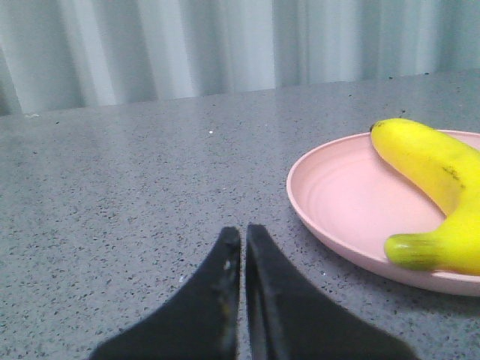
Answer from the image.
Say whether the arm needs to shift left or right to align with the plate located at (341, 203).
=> Right
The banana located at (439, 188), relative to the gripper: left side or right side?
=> Right
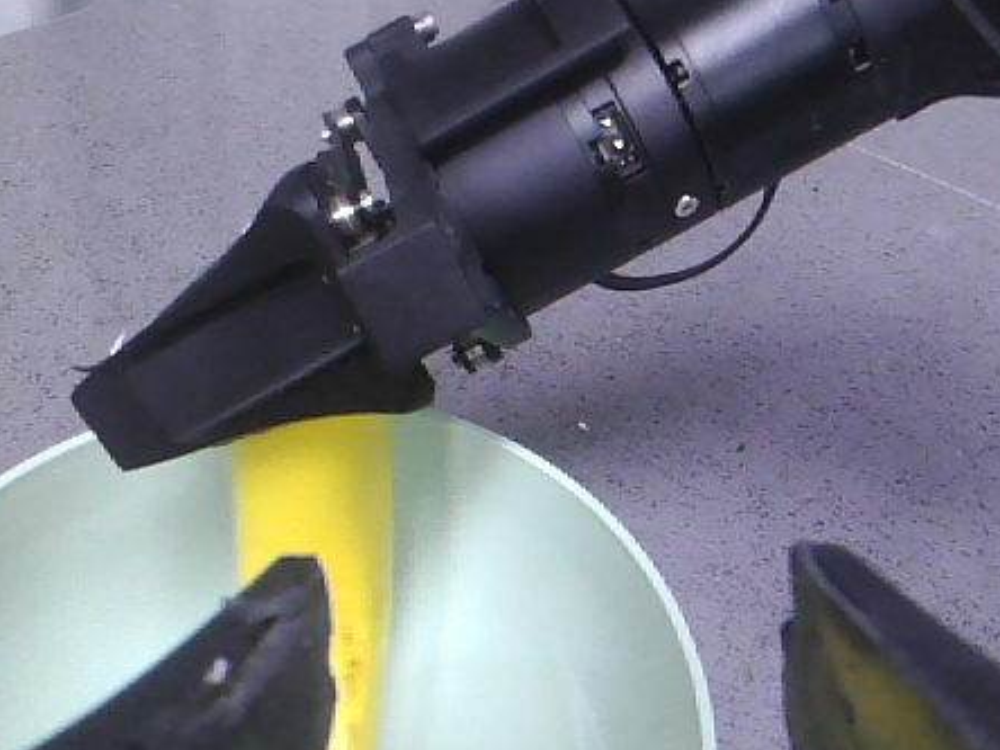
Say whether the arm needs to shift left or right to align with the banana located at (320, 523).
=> Left
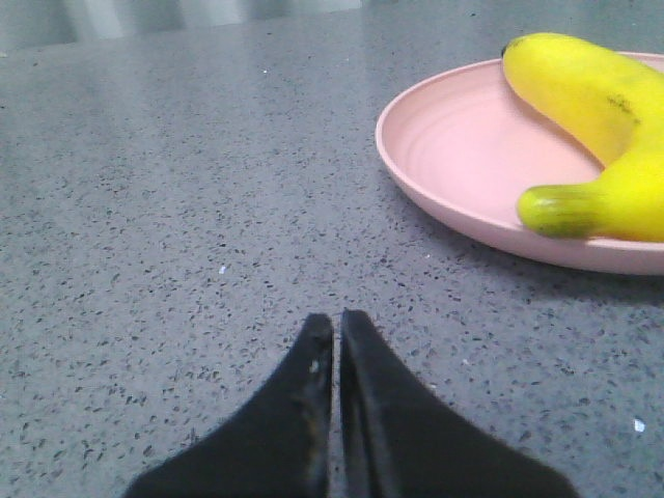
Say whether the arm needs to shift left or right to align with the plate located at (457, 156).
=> Right
